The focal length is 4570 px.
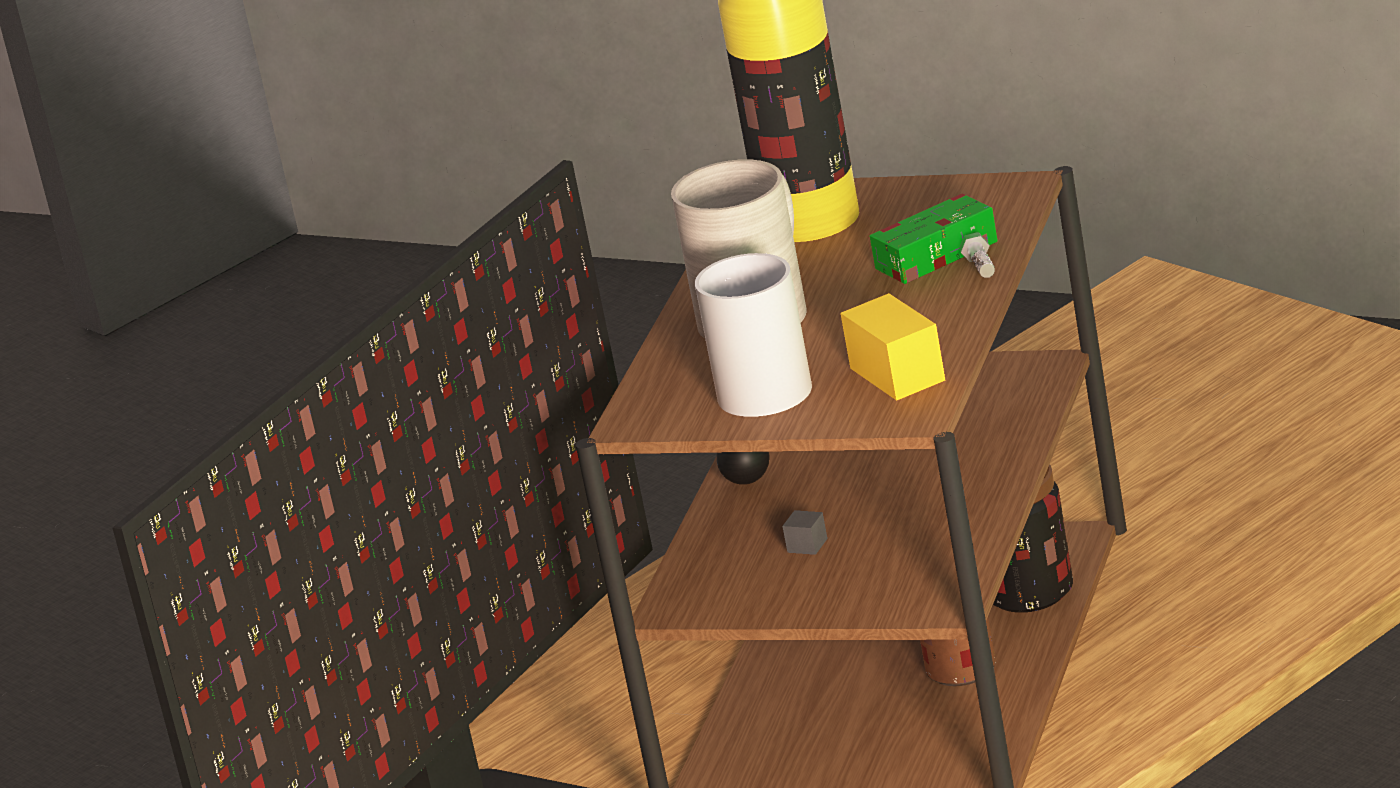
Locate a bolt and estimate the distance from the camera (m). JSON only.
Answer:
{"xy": [977, 253], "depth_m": 3.316}

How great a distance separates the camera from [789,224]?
10.753ft

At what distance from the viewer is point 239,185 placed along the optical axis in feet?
20.203

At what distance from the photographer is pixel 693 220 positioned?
3249mm

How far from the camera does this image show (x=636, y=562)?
11.268 ft

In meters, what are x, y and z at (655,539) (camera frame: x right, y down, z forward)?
(-0.052, 0.170, 5.331)

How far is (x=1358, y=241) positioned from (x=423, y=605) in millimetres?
2476

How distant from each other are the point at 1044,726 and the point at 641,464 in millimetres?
2167

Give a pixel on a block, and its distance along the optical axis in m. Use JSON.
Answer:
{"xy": [893, 346], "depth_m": 3.155}

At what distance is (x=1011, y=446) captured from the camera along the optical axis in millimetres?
3405

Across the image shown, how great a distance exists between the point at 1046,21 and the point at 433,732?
2.450 m

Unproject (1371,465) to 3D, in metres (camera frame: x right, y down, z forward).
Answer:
(0.531, 0.057, 3.614)

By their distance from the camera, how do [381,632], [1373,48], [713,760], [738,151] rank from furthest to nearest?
[738,151], [1373,48], [713,760], [381,632]

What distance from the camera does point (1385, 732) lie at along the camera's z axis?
15.452 feet

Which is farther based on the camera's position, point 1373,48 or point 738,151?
point 738,151

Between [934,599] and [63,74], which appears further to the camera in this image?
[63,74]

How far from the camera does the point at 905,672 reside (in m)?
3.445

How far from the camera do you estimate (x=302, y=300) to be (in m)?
6.062

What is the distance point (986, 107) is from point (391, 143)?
899 millimetres
